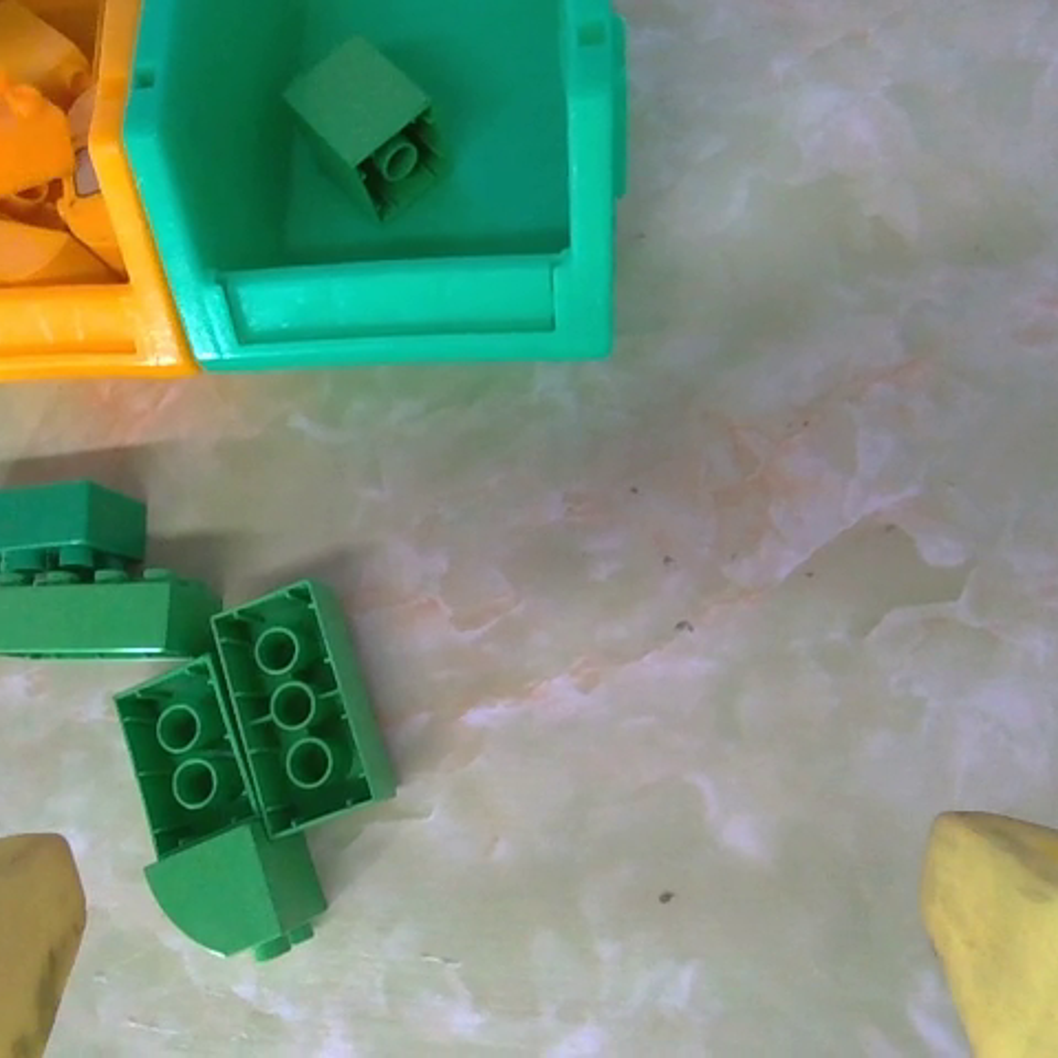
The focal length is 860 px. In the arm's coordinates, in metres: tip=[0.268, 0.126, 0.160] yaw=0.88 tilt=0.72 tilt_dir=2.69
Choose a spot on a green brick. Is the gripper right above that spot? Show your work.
Green brick: at (131, 618)
Spot straight below the gripper: (610, 799)
Offset right in the image ≈ -0.127 m
Offset up in the image ≈ 0.051 m
Image right, in the arm's axes = (cos(yaw), sin(yaw)) = (cos(0.88), sin(0.88)) = (0.637, 0.771)
Image up, in the arm's axes = (-sin(yaw), cos(yaw)) = (-0.771, 0.637)
Move = offset right × image right + offset up × image up = -0.127 × (0.637, 0.771) + 0.051 × (-0.771, 0.637) = (-0.120, -0.065) m
New position = tip + move = (0.268, 0.126) + (-0.120, -0.065) = (0.148, 0.061) m
Distance to move = √((-0.120)² + (-0.065)²) = 0.136 m
Lined up (within 0.02 m)? 0.136 ≥ 0.02, so no
